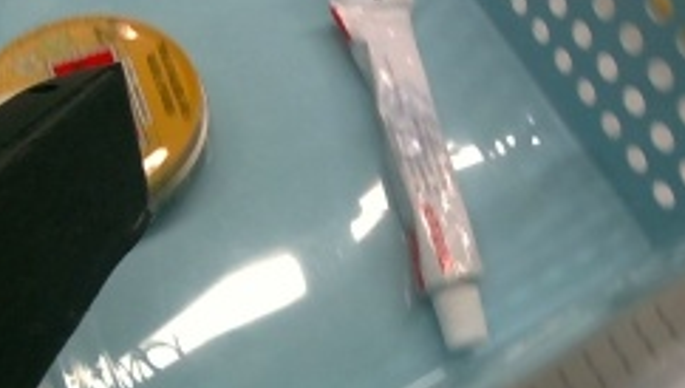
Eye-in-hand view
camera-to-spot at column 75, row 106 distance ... 73mm
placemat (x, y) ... Placemat not found
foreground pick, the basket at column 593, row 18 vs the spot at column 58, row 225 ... The spot at column 58, row 225
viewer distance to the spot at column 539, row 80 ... 234mm
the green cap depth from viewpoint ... No green cap visible
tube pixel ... column 411, row 145
